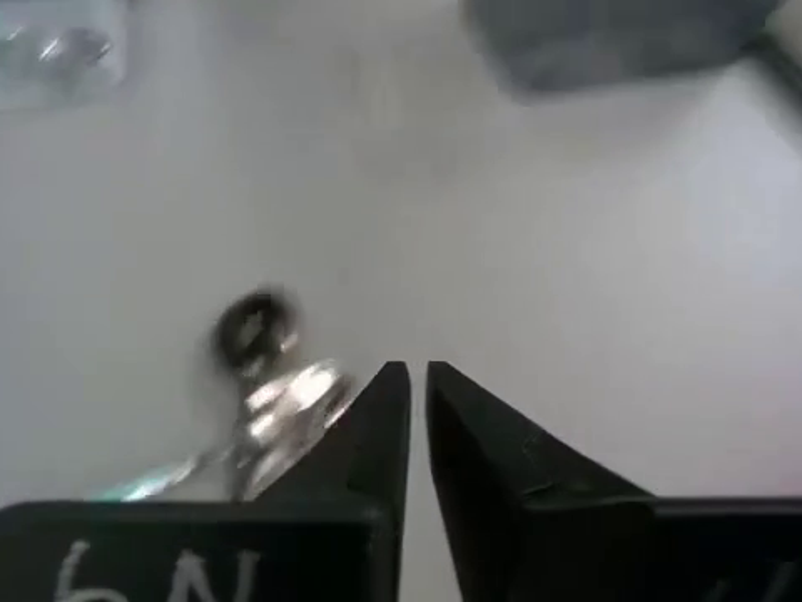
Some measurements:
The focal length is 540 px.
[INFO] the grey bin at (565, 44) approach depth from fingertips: 272 millimetres
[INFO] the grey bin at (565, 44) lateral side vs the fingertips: right
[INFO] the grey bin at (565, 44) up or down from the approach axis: up
